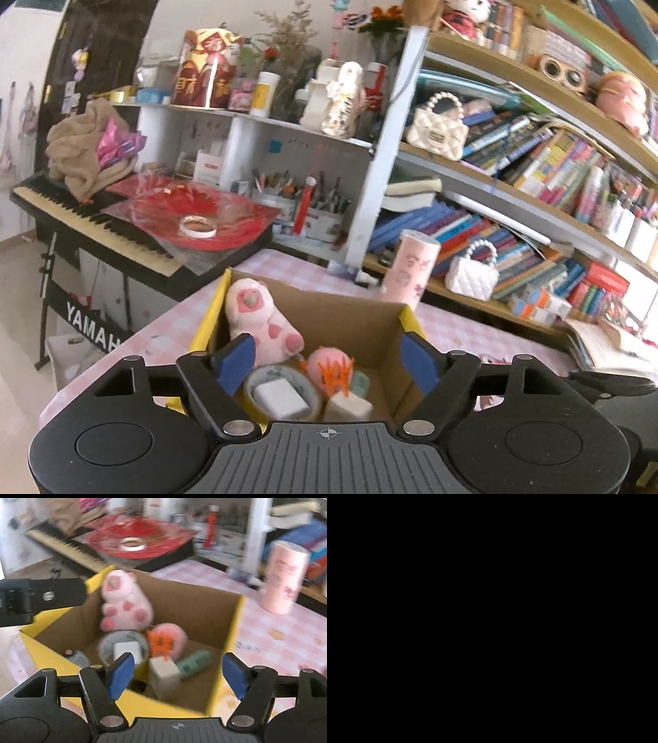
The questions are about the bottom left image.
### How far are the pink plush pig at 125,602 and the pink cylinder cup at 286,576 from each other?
35.1 cm.

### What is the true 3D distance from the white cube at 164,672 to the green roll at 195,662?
8.4 cm.

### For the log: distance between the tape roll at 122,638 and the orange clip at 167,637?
8.8 cm.

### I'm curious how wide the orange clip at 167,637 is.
3.4 cm.

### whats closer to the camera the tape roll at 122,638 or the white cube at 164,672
The white cube.

